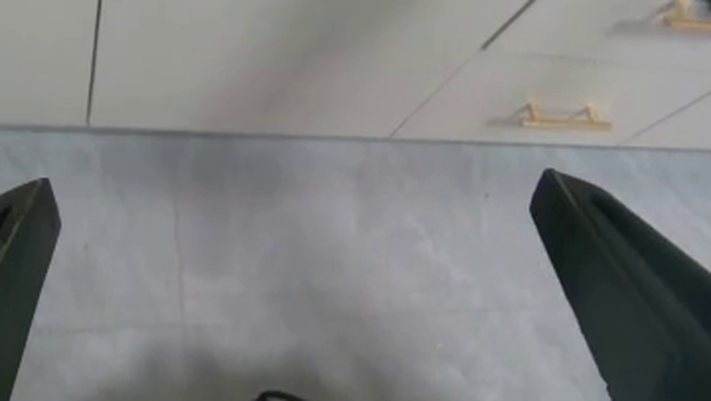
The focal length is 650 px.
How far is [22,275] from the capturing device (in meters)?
0.12

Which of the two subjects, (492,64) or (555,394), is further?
(555,394)

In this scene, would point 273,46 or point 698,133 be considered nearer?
point 273,46

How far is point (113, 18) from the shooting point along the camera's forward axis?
20.47 inches

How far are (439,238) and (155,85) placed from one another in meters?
0.49

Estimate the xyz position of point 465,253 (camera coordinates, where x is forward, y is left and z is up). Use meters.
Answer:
(0.974, -0.154, -0.078)

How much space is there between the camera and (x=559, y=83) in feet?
2.58

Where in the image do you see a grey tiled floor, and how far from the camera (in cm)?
[273,317], 81.3 cm

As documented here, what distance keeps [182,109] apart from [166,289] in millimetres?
225

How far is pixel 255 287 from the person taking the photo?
2.679 ft

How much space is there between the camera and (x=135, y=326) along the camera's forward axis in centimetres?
73.4

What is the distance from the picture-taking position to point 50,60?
55.5 cm

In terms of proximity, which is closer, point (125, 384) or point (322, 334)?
point (125, 384)

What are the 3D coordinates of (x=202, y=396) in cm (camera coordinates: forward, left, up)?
(74.0, 17.9, -23.0)

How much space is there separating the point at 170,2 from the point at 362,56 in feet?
0.68

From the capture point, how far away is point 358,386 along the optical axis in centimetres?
83.0

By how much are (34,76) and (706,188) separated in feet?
3.63

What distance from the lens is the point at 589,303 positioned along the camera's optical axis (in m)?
0.13
